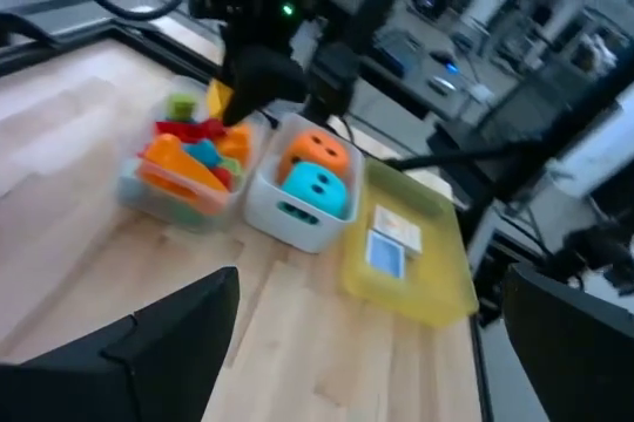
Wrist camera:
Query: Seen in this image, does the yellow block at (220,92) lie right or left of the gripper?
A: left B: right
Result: A
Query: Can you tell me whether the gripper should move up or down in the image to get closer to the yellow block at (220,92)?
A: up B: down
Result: A
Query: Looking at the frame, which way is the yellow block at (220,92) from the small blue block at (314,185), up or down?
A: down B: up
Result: B
